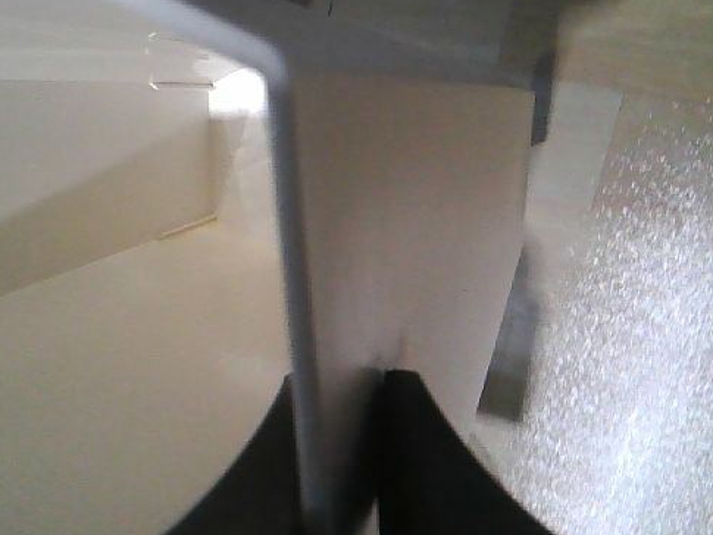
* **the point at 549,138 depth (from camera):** 76.1 cm
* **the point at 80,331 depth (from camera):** 39.3 cm
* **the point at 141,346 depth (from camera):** 38.7 cm
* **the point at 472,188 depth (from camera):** 18.2 cm
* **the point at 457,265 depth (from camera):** 18.0 cm
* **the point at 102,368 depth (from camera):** 36.1 cm
